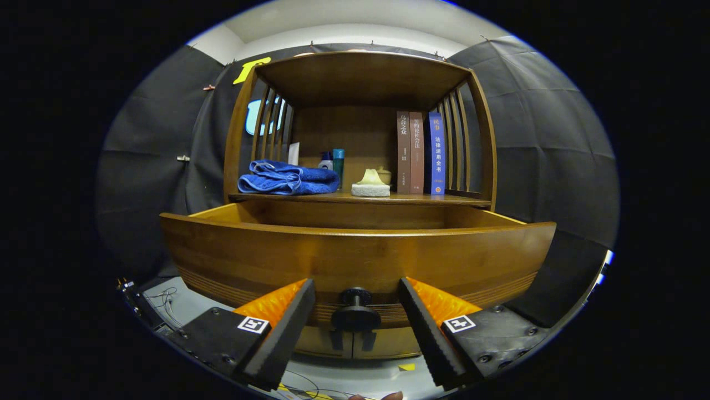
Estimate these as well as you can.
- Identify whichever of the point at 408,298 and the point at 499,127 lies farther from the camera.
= point at 499,127
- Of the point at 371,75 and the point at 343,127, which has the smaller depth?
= point at 371,75
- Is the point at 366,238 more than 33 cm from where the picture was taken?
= no
